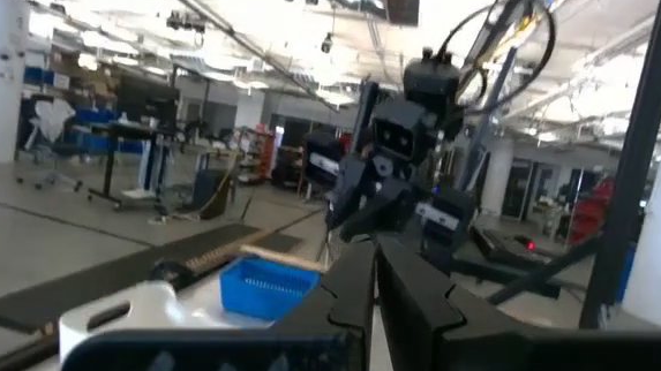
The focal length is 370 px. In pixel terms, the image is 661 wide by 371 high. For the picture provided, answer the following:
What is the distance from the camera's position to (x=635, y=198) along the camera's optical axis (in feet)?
2.067

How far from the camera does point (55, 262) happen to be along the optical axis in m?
2.658

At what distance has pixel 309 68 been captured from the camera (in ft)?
17.886

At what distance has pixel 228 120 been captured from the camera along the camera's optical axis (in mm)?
5609

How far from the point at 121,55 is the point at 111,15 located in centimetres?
53.2

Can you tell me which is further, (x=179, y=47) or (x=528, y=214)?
(x=179, y=47)

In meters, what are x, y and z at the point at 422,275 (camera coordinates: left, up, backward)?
(-0.019, -0.019, -0.078)

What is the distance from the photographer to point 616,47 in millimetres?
3843

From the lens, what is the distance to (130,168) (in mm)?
5496

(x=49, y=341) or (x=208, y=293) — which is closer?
(x=49, y=341)

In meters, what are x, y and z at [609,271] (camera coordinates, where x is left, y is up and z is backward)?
(-0.507, -0.156, -0.654)

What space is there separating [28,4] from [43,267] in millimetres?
3956

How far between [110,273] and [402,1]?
3327mm

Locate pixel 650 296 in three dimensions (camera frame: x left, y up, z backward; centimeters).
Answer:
(-281.7, -98.1, -316.0)

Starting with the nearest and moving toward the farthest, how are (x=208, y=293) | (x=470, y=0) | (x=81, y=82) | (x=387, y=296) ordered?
(x=387, y=296) → (x=208, y=293) → (x=470, y=0) → (x=81, y=82)

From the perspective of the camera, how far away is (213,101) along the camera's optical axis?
557.0cm

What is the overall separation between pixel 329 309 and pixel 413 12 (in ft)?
13.141

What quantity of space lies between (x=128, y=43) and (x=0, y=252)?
3.654 m

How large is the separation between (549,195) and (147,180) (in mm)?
5208

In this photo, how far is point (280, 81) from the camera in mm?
5518

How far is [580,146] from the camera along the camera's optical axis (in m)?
4.541

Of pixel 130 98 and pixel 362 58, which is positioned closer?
pixel 130 98

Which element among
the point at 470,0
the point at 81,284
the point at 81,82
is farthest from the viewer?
the point at 81,82
